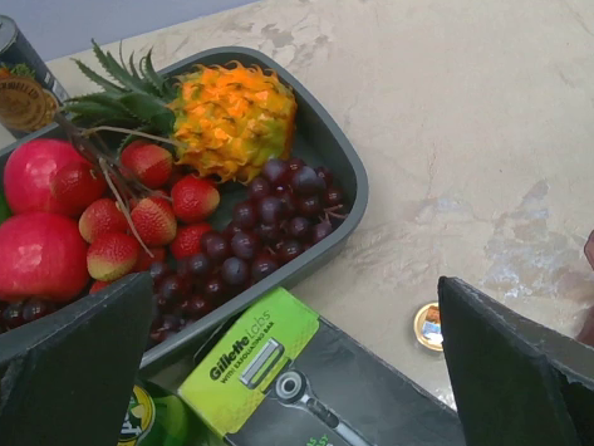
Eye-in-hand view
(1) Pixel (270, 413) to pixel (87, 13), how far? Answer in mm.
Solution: 508 millimetres.
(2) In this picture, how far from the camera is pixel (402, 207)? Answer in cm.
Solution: 42.5 centimetres.
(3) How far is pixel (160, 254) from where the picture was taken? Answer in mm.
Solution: 399 millimetres.
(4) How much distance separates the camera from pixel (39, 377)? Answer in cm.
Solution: 8.9 centimetres.
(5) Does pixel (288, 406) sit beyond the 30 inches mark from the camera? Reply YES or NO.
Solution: NO.
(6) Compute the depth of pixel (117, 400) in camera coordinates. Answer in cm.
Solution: 12.4 centimetres.
